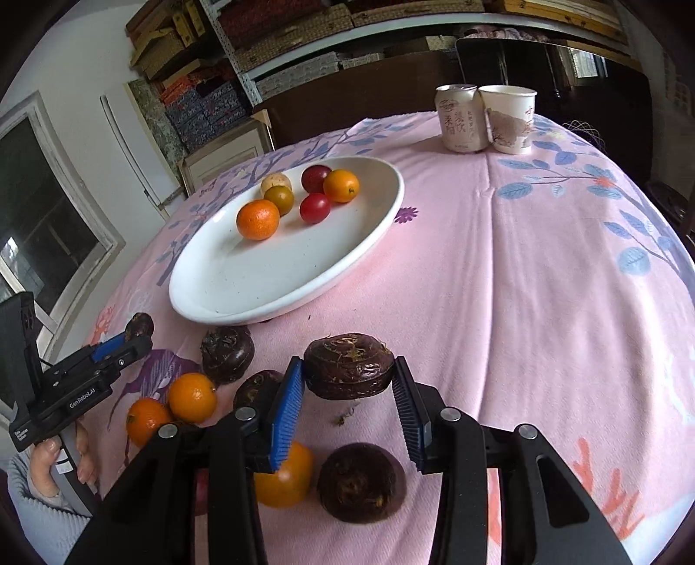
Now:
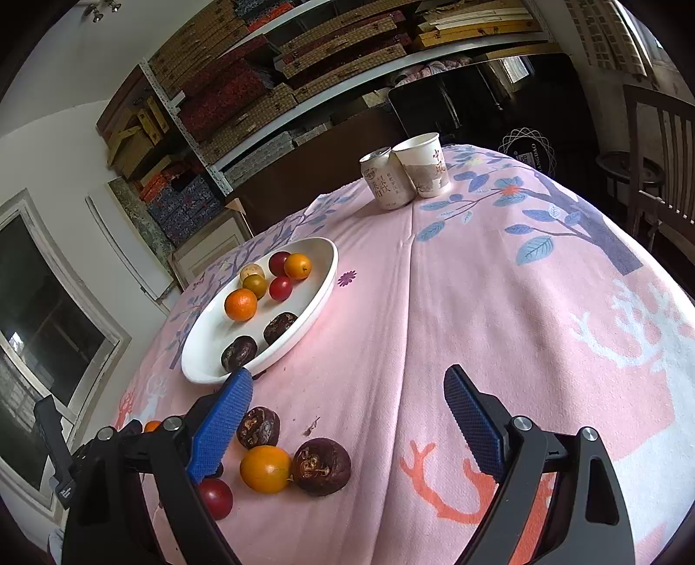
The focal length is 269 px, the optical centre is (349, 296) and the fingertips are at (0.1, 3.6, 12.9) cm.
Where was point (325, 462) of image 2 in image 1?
[378, 488]
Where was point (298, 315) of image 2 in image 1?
[342, 253]
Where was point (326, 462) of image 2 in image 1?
[379, 488]
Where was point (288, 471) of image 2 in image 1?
[310, 479]
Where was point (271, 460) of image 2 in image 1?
[292, 466]
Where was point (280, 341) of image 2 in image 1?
[311, 285]
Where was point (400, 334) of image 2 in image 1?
[483, 310]
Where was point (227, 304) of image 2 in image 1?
[240, 217]
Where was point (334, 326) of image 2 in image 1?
[387, 274]
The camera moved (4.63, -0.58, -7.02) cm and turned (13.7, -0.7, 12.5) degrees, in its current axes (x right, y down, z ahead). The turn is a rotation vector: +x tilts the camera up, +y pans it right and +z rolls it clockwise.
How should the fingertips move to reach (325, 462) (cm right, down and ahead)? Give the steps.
Match in image 1: (378, 488)
Lens distortion: noticeable, but triangulation still works here
With the camera's turn undone = (378, 488) rotated by (-13.7, 0.7, -12.5) degrees = (448, 593)
Disparity in y = 593 - 462 = 131 px
Pixels from centre = 593 - 296 = 297 px
Depth = (focal length * move down - pixels from centre * move ahead) / disparity = (269 * (-0.58) - 297 * (-7.02)) / 131 = (-156.02 - (-2084.94)) / 131 = 1928.92 / 131 = 14.7 cm
Right of the camera ≈ -1.5 cm
Down from the camera ≈ 10.6 cm
From the fingertips = (right, down, depth) - fingertips = (-1.5, 10.6, 14.7) - (0.1, 3.6, 12.9) = (-1.6, 7.0, 1.8) cm
Would the fingertips close on that exact spot? no
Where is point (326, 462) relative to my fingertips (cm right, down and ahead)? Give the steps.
Match in image 1: (379, 488)
Lens distortion: noticeable, but triangulation still works here
With the camera's turn undone = (379, 488) rotated by (-13.7, 0.7, -12.5) degrees = (449, 592)
Disparity in y = 592 - 462 = 130 px
Pixels from centre = 592 - 296 = 296 px
Depth = (focal length * move down - pixels from centre * move ahead) / disparity = (269 * (-0.58) - 296 * (-7.02)) / 130 = (-156.02 - (-2077.92)) / 130 = 1921.9 / 130 = 14.8 cm
Right of the camera ≈ -1.5 cm
Down from the camera ≈ 10.6 cm
From the fingertips = (right, down, depth) - fingertips = (-1.5, 10.6, 14.8) - (0.1, 3.6, 12.9) = (-1.6, 7.0, 1.9) cm
Would the fingertips close on that exact spot? no
